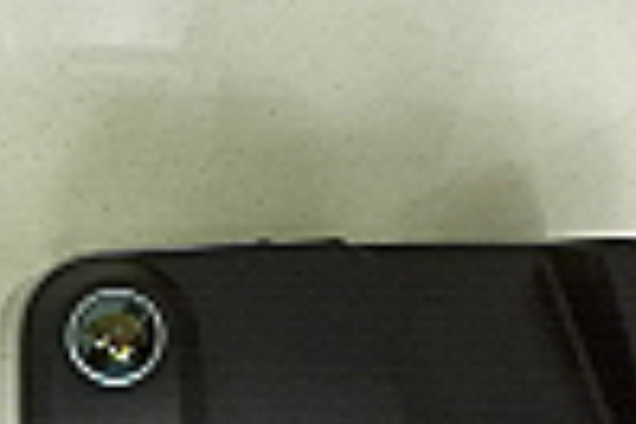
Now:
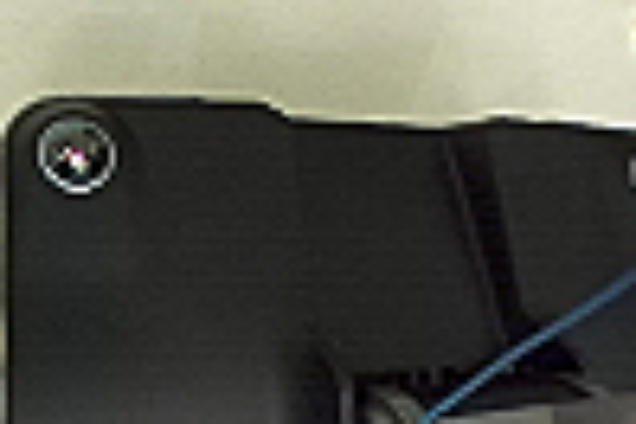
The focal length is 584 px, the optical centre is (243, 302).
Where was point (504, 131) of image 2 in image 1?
[626, 257]
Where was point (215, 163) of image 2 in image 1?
[288, 328]
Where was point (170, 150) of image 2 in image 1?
[232, 316]
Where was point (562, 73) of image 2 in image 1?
[629, 145]
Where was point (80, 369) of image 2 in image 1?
out of view
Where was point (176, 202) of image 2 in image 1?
[242, 383]
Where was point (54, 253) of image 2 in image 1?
out of view
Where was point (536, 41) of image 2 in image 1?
[600, 111]
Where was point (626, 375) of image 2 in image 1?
out of view
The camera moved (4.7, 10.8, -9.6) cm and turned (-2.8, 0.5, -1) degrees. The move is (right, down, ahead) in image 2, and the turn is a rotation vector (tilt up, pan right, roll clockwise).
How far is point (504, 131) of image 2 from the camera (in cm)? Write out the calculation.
In image 1: (626, 257)
Lens distortion: small
With the camera's turn undone = (626, 257) rotated by (2.8, -0.5, 1) degrees = (621, 235)
Shift in x = 621 − 504 = 117 px
Pixels from centre = 621 − 243 = 378 px
Depth = (focal length × move right − pixels from centre × move ahead) / shift = (584 × 4.7 − 378 × (-9.6)) / 117 = (2744.8 − (-3628.8)) / 117 = 6373.6 / 117 = 54.5 cm
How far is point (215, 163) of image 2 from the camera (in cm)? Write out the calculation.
In image 1: (288, 328)
Lens distortion: small
With the camera's turn undone = (288, 328) rotated by (2.8, -0.5, 1) degrees = (283, 300)
Shift in y = 300 − 163 = 137 px
Pixels from centre = 300 − 302 = -2 px
Depth = (focal length × move down − pixels from centre × move ahead) / shift = (584 × 10.8 − (-2) × (-9.6)) / 137 = (6307.2 − 19.2) / 137 = 6288 / 137 = 45.9 cm
